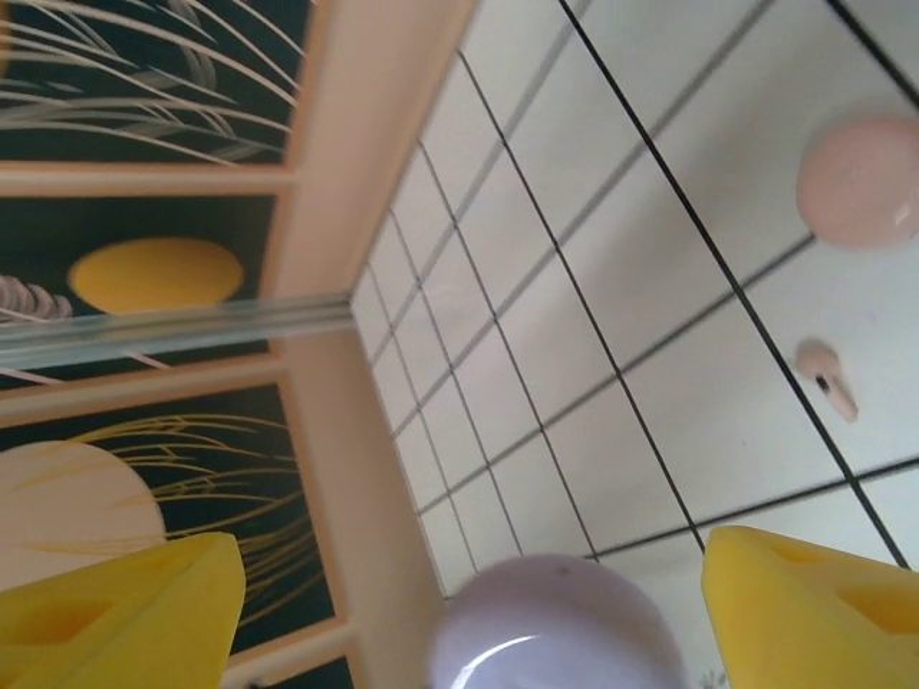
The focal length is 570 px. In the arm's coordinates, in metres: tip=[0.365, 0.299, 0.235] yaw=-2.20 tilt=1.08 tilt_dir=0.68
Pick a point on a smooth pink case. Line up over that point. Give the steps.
Smooth pink case: pixel (859, 180)
Where the gripper would land: right of the picture
Offset right in the picture ~ -0.052 m
Offset up in the picture ~ 0.066 m
Picture right, in the arm's axes = (cos(yaw), sin(yaw)) = (cos(-2.20), sin(-2.20)) = (-0.589, -0.808)
Picture up, in the arm's axes = (-sin(yaw), cos(yaw)) = (0.808, -0.589)
Move = offset right * picture right + offset up * picture up = -0.052 * (-0.589, -0.808) + 0.066 * (0.808, -0.589) = (0.084, 0.003) m
New position = tip + move = (0.365, 0.299) + (0.084, 0.003) = (0.449, 0.302) m
Distance to move = sqrt(0.084**2 + 0.003**2) = 0.084 m
Lined up before the move (within 0.02 m)? 0.084 >= 0.02, so no
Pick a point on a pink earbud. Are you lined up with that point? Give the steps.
Pink earbud: pixel (827, 381)
Where the gripper would land: right of the picture
Offset right in the picture ~ -0.059 m
Offset up in the picture ~ -0.018 m
Picture right, in the arm's axes = (cos(yaw), sin(yaw)) = (cos(-2.20), sin(-2.20)) = (-0.589, -0.808)
Picture up, in the arm's axes = (-sin(yaw), cos(yaw)) = (0.808, -0.589)
Move = offset right * picture right + offset up * picture up = -0.059 * (-0.589, -0.808) + (-0.018) * (0.808, -0.589) = (0.020, 0.058) m
New position = tip + move = (0.365, 0.299) + (0.020, 0.058) = (0.385, 0.357) m
Distance to move = sqrt(0.020**2 + 0.058**2) = 0.061 m
Lined up (within 0.02 m)? 0.061 >= 0.02, so no
